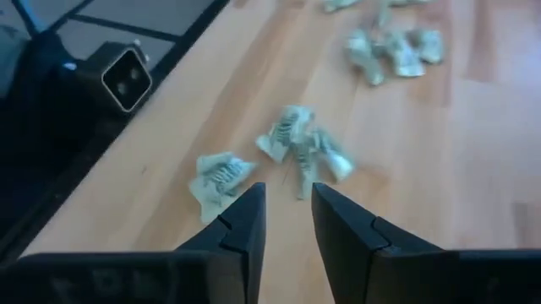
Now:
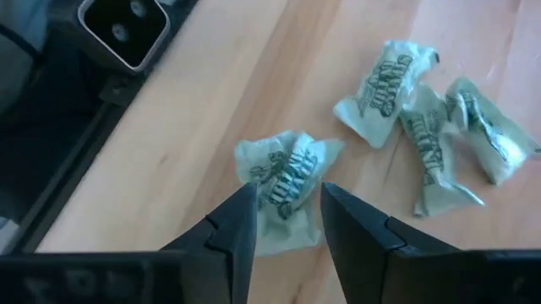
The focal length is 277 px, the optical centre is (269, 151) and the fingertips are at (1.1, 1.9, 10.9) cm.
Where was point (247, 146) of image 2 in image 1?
[204, 158]
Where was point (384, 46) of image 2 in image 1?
[284, 108]
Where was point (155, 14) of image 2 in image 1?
[144, 78]
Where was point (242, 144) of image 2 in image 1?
[201, 157]
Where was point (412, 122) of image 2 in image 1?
[297, 148]
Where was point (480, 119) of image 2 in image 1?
[325, 145]
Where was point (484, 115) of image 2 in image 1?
[329, 144]
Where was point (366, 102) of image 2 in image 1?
[274, 138]
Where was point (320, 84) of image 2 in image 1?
[249, 126]
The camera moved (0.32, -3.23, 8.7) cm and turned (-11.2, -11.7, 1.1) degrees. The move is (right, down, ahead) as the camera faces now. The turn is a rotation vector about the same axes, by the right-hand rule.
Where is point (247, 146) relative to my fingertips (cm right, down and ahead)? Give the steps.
In image 1: (204, 158)
Lens distortion: small
With the camera's turn undone = (204, 158) rotated by (11.2, 11.7, -1.1) degrees = (261, 104)
Shift in y = 104 − 146 = -42 px
Pixels from centre = 104 − 151 = -47 px
Depth = (focal length × move down − pixels from centre × move ahead) / shift = (277 × (-3.23) − (-47) × 8.7) / (-42) = (-894.71 − (-408.9)) / (-42) = -485.81 / (-42) = 11.6 cm
Right of the camera = (x − centre x) × depth / focal length = (247 − 269) × 11.6 / 277 = -0.9 cm
Down from the camera = (y − centre y) × depth / focal length = (146 − 151) × 11.6 / 277 = -0.2 cm
Offset = (right, down, depth) − fingertips = (-0.9, -0.2, 11.6) − (1.1, 1.9, 10.9) = (-2.0, -2.1, 0.7) cm
Between the fingers? maybe
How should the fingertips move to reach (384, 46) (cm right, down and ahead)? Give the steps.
In image 1: (284, 108)
Lens distortion: small
With the camera's turn undone = (284, 108) rotated by (11.2, 11.7, -1.1) degrees = (343, 46)
Shift in x = 343 − 384 = -41 px
Pixels from centre = 343 − 269 = 74 px
Depth = (focal length × move right − pixels from centre × move ahead) / shift = (277 × 0.32 − 74 × 8.7) / (-41) = (88.64 − 643.8) / (-41) = -555.16 / (-41) = 13.5 cm
Right of the camera = (x − centre x) × depth / focal length = (384 − 269) × 13.5 / 277 = 5.6 cm
Down from the camera = (y − centre y) × depth / focal length = (46 − 151) × 13.5 / 277 = -5.1 cm
Offset = (right, down, depth) − fingertips = (5.6, -5.1, 13.5) − (1.1, 1.9, 10.9) = (4.5, -7.0, 2.6) cm
Between the fingers? no
